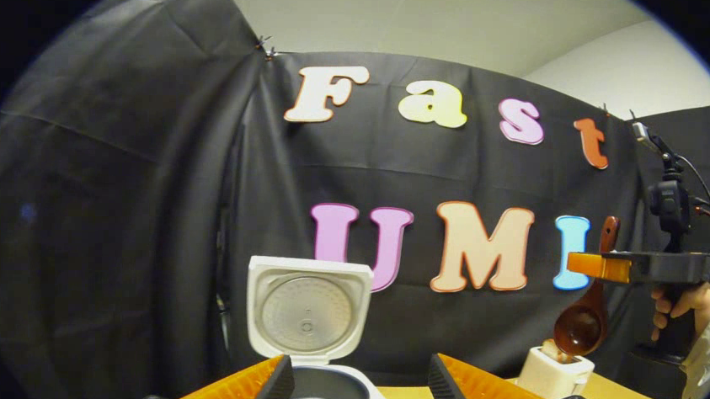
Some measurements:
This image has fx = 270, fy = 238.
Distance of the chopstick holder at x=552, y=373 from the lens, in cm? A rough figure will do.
It's 47cm away.
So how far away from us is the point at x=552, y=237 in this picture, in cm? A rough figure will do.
Its depth is about 79cm.
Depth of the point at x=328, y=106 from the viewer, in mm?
The camera is 950mm from the point at x=328, y=106.
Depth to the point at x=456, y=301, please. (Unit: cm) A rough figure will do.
75cm.
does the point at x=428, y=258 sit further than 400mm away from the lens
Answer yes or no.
yes
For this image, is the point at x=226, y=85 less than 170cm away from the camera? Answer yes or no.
yes
